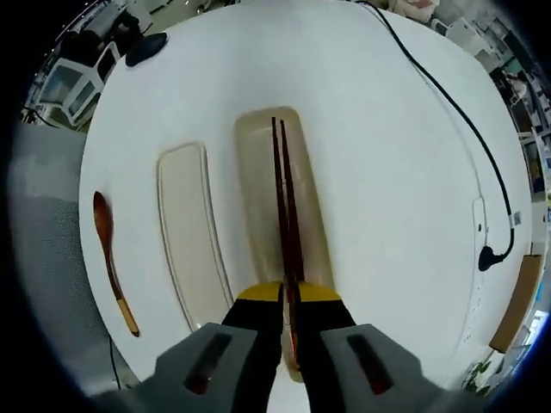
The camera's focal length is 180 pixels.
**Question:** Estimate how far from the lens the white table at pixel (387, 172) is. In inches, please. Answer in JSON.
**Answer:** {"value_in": 5.8}

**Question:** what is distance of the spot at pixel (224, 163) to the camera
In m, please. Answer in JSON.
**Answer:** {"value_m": 0.147}

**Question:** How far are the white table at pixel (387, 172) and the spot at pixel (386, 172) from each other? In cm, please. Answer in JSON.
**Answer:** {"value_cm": 0.2}

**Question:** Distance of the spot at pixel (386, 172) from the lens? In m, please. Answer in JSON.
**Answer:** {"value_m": 0.146}

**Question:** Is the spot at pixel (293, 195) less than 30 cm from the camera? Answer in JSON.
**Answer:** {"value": true}

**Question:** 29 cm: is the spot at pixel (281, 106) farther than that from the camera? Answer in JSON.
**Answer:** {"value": false}

